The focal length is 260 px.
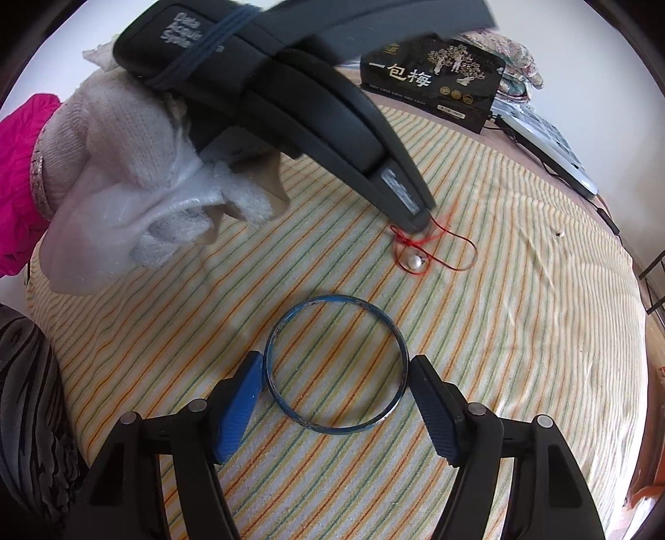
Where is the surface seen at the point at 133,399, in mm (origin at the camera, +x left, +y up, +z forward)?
(113, -62, 101)

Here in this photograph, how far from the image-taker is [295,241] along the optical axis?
0.161 metres

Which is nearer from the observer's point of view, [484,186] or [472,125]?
[484,186]

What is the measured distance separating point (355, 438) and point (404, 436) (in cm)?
2.4

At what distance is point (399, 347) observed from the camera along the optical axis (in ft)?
0.426

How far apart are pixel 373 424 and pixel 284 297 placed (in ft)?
0.268

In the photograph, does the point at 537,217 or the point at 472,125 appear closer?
the point at 537,217

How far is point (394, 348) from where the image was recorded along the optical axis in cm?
13.0

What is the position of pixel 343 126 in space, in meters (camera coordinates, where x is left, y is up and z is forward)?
(-0.003, 0.042, 0.056)

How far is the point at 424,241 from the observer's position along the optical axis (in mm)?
169

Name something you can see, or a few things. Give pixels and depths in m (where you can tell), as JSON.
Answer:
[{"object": "white pearl", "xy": [415, 261], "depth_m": 0.160}, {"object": "blue bangle", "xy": [332, 298]}, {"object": "tangled red cord", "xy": [457, 244]}]

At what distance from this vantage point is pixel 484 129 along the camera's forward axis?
337 millimetres

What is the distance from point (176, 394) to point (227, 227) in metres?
0.113

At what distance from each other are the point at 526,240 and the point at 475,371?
144 mm

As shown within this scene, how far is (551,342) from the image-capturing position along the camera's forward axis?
5.31 inches

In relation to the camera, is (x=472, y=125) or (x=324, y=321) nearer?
(x=324, y=321)

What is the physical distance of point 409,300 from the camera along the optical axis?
145 mm

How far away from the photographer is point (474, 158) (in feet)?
0.815
